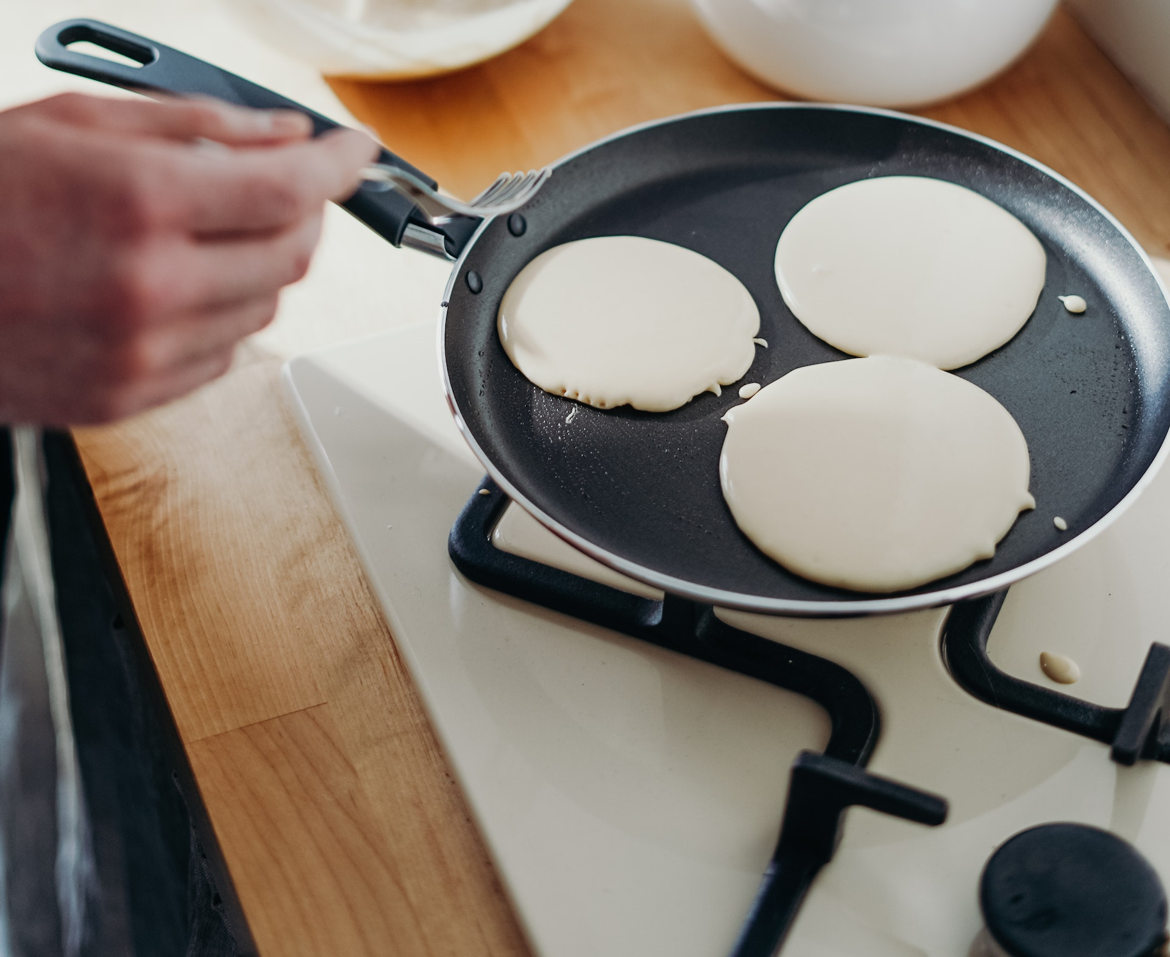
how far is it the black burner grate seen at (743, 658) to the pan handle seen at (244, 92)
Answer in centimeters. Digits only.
26.1
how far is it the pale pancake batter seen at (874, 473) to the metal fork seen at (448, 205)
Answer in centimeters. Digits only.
17.0
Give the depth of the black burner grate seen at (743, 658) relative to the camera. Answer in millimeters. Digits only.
499
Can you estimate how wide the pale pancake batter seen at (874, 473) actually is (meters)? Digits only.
0.103
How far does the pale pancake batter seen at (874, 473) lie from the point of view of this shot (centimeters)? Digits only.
52.0
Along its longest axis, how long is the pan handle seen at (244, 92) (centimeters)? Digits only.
16.1
